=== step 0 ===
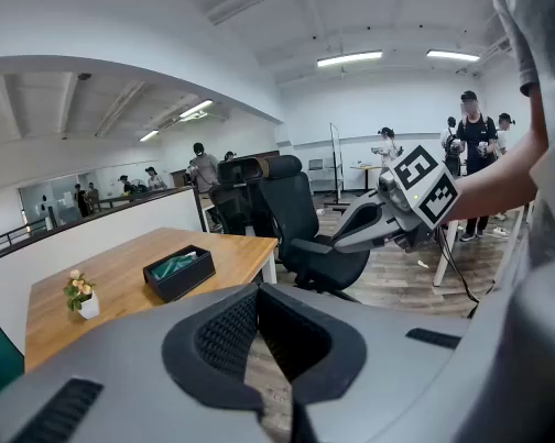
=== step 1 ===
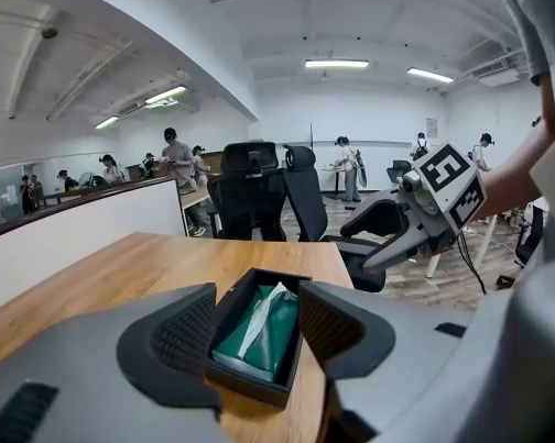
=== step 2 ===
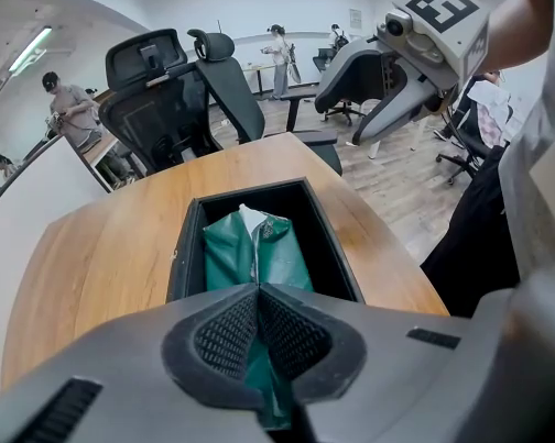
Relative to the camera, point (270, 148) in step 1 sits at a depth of 3.0 ft.
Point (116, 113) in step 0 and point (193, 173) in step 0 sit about 12.3 ft from each other.
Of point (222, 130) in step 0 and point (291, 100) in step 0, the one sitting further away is point (222, 130) in step 0.
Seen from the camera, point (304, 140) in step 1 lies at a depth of 12.9 ft.
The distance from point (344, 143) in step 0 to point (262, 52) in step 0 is 9.4 ft.
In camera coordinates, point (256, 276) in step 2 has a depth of 0.4 ft.
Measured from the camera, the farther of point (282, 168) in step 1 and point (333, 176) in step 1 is point (333, 176) in step 1.
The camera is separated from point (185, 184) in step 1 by 7.1 ft.
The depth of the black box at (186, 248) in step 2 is 0.4 ft.
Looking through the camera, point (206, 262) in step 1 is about 1.7 ft away.
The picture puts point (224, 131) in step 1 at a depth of 13.1 ft.
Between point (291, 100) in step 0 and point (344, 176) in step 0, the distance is 8.1 ft.
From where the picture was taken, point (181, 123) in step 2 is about 2.1 ft away.
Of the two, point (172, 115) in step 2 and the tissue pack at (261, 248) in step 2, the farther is point (172, 115) in step 2.
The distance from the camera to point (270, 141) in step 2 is 1.4 ft.
